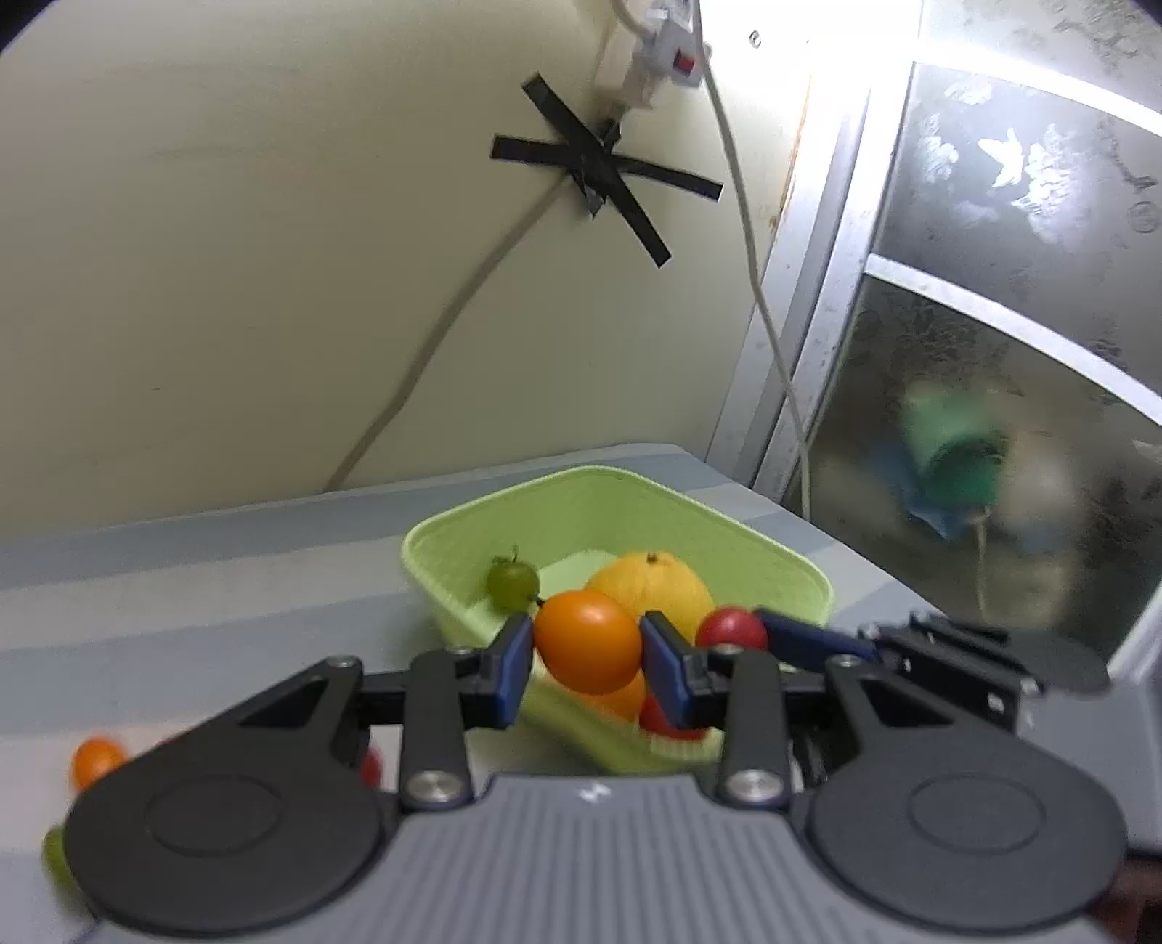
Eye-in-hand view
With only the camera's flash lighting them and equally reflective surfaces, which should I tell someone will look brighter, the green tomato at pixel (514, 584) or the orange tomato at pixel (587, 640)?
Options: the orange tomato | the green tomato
the orange tomato
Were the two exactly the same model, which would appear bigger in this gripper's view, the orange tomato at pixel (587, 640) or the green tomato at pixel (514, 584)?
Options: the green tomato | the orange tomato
the orange tomato
